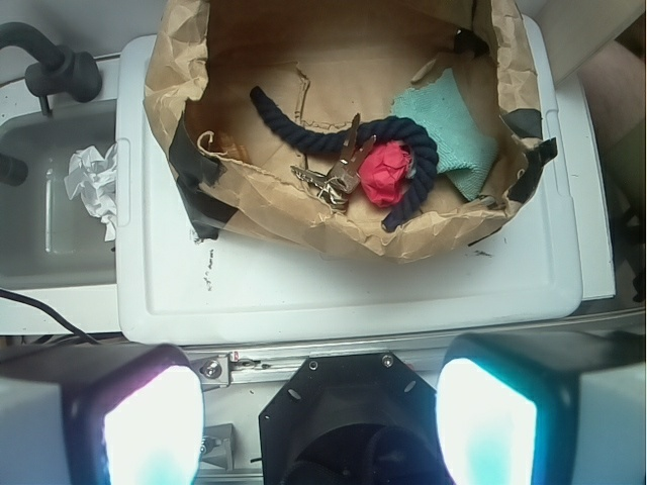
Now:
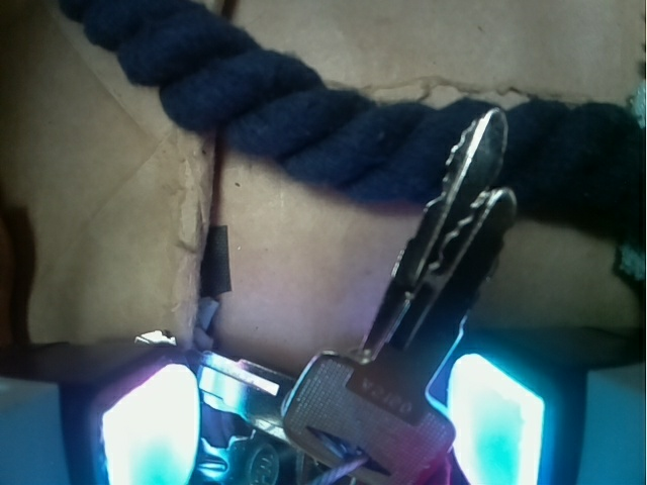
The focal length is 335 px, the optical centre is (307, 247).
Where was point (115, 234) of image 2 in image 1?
[279, 161]
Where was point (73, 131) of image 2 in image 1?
[264, 140]
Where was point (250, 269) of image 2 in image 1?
[310, 166]
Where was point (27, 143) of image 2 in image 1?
[250, 144]
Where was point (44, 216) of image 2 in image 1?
[257, 160]
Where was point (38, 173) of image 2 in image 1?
[254, 150]
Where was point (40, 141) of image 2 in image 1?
[254, 143]
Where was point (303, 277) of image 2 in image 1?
[322, 166]
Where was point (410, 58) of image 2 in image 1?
[338, 121]
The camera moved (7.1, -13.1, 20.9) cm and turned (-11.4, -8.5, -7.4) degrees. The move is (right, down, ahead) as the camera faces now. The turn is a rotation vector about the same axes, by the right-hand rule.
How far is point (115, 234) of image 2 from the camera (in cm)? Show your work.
In image 1: (279, 161)
Lens distortion: small
With the camera's turn undone = (279, 161) rotated by (11.4, 8.5, 7.4) degrees = (345, 85)
Parallax in x = 345 - 115 = 230 px
Pixels from centre = 345 - 307 = 38 px
Depth = (focal length * move right - pixels from centre * move ahead) / parallax = (335 * 7.1 - 38 * 20.9) / 230 = (2378.5 - 794.2) / 230 = 1584.3 / 230 = 6.9 cm
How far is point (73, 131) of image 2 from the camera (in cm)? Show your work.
In image 1: (264, 140)
Lens distortion: too large to triangulate
Depth: about 6.7 cm
